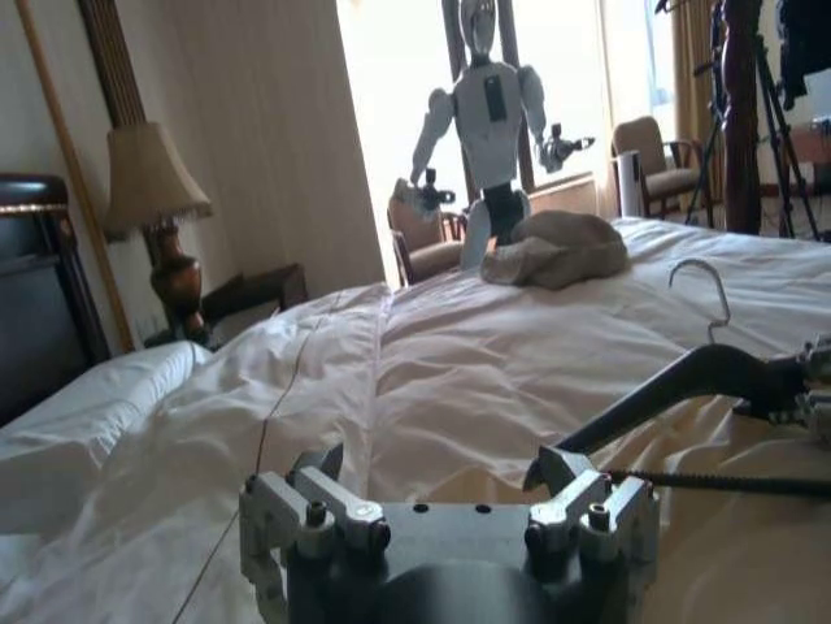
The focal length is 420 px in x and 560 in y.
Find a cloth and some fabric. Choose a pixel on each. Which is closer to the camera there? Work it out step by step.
Cloth: at (558, 250), depth ~ 121.3 cm
Fabric: at (443, 380), depth ~ 81.4 cm
Depths: 81.4 < 121.3
Answer: fabric
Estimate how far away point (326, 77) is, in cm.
326.4
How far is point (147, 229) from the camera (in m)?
1.928
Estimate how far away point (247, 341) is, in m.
1.176
